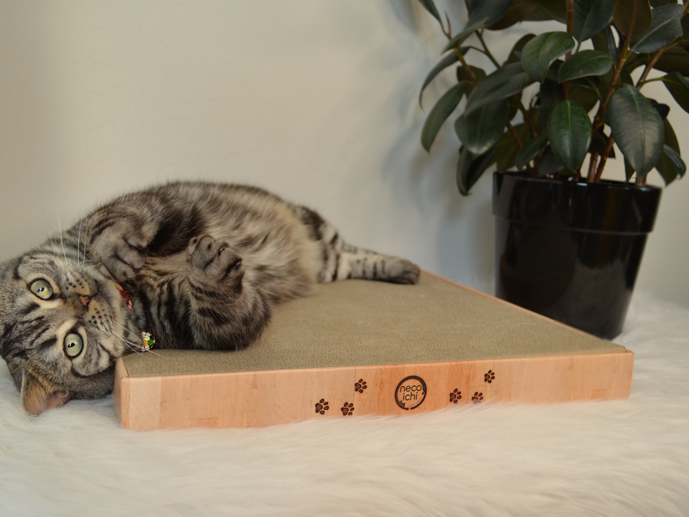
how long the wooden frame of scratcher in real life
Use m.

0.463

Set the gripper width for the glossy black planter: how wide is it in m?

0.195

Pick the farther one: the wooden frame of scratcher or the glossy black planter.

glossy black planter

